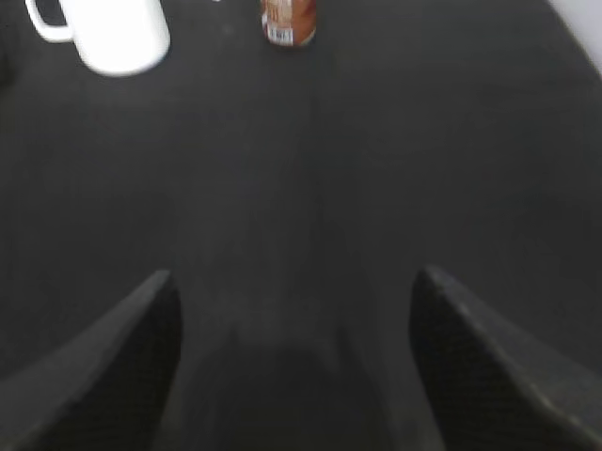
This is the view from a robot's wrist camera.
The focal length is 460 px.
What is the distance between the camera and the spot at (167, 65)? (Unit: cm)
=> 42.4 centimetres
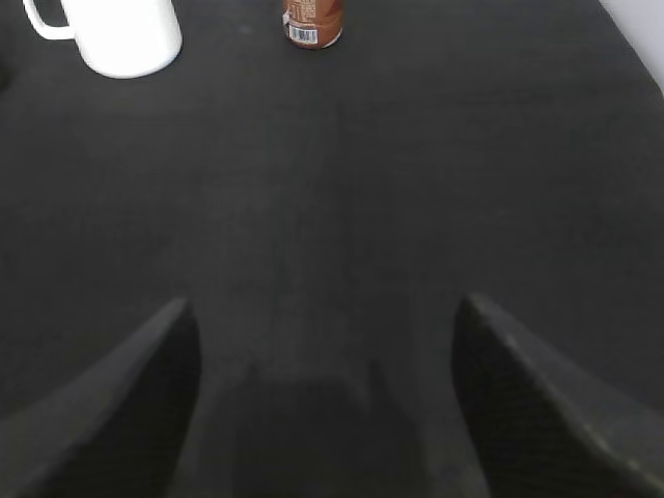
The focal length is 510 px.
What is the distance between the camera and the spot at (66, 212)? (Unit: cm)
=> 30.8 centimetres
